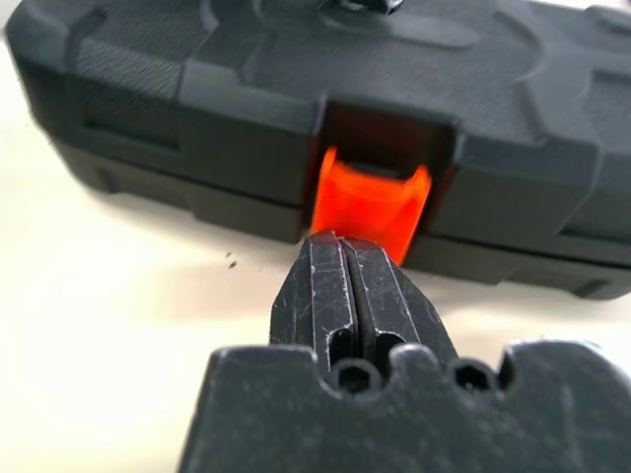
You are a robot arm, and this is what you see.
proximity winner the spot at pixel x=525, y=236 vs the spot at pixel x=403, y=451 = the spot at pixel x=403, y=451
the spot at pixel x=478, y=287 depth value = 5.5 inches
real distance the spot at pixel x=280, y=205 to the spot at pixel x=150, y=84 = 1.9 inches
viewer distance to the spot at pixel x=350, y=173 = 3.9 inches
